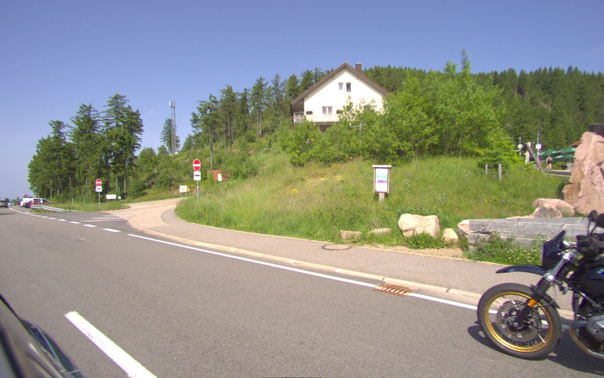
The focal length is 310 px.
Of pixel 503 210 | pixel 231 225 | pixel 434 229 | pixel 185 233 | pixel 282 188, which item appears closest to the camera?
pixel 434 229

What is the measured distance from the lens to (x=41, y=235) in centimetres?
1216

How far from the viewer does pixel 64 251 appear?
8355 mm

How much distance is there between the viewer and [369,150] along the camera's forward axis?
20747 mm

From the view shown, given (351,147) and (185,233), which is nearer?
(185,233)

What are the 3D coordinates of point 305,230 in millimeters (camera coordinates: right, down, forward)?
(257, 1237, 9510)

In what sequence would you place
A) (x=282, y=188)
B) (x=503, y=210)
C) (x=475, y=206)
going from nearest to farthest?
(x=503, y=210)
(x=475, y=206)
(x=282, y=188)

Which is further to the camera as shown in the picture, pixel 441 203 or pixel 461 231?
pixel 441 203

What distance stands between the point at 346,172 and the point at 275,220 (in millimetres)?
7934

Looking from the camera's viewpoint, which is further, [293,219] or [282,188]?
[282,188]

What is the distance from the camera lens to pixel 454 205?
31.2 feet

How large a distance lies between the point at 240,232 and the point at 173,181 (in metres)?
64.7

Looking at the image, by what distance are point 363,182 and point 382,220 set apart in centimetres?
503

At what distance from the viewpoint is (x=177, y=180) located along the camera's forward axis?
69.9 metres

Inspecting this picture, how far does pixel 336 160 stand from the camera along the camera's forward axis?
23.0 meters

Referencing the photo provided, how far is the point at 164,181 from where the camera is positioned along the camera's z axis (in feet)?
216

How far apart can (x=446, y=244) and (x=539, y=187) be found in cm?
559

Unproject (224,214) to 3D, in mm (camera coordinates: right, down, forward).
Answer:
(-2895, 1021, 12420)

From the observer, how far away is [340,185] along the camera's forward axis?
1396 centimetres

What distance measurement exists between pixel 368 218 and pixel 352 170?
28.5ft

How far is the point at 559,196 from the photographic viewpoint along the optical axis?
31.6ft

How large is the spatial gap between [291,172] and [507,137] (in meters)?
13.7

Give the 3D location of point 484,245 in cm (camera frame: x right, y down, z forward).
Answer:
(372, 112, 624)
